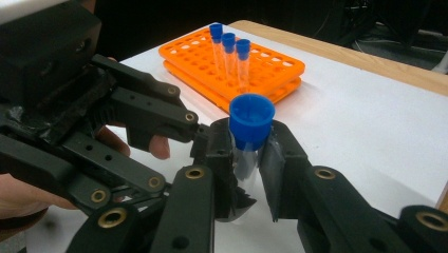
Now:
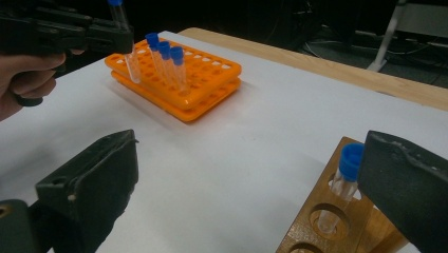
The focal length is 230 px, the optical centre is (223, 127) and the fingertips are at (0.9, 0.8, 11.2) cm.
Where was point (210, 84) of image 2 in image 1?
[271, 82]
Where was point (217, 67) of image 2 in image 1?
[277, 64]
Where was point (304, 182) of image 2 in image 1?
[384, 206]
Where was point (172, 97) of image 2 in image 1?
[229, 93]
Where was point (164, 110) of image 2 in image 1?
[217, 106]
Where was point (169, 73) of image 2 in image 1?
[230, 67]
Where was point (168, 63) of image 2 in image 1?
[231, 57]
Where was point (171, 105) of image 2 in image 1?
[226, 102]
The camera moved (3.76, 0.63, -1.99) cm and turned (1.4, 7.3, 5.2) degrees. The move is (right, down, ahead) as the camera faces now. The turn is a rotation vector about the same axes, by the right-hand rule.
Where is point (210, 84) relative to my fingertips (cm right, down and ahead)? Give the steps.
In image 1: (271, 82)
Lens distortion: small
Corrected for the turn = (271, 82) rotated by (-1.4, -7.3, -5.2) degrees = (237, 86)
Parallax in x = 237 - 210 = 27 px
Pixels from centre = 237 - 223 = 14 px
Depth = (focal length × move right - pixels from centre × move ahead) / parallax = (230 × 3.76 - 14 × (-1.99)) / 27 = (864.8 - (-27.86)) / 27 = 892.66 / 27 = 33.1 cm
Right of the camera = (x - centre x) × depth / focal length = (210 - 223) × 33.1 / 230 = -1.9 cm
Down from the camera = (y - centre y) × depth / focal length = (84 - 127) × 33.1 / 230 = -6.2 cm
From the fingertips = (right, down, depth) - fingertips = (-1.9, -6.2, 33.1) - (0.9, 0.8, 11.2) = (-2.8, -7.0, 21.9) cm
Is that point where the fingertips would close? no
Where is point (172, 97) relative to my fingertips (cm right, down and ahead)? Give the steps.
In image 1: (229, 93)
Lens distortion: small
Corrected for the turn = (229, 93) rotated by (-1.4, -7.3, -5.2) degrees = (197, 99)
Parallax in x = 197 - 172 = 25 px
Pixels from centre = 197 - 223 = -26 px
Depth = (focal length × move right - pixels from centre × move ahead) / parallax = (230 × 3.76 - (-26) × (-1.99)) / 25 = (864.8 - 51.74) / 25 = 813.06 / 25 = 32.5 cm
Right of the camera = (x - centre x) × depth / focal length = (172 - 223) × 32.5 / 230 = -7.2 cm
Down from the camera = (y - centre y) × depth / focal length = (97 - 127) × 32.5 / 230 = -4.2 cm
From the fingertips = (right, down, depth) - fingertips = (-7.2, -4.2, 32.5) - (0.9, 0.8, 11.2) = (-8.1, -5.0, 21.3) cm
Is that point where the fingertips would close? no
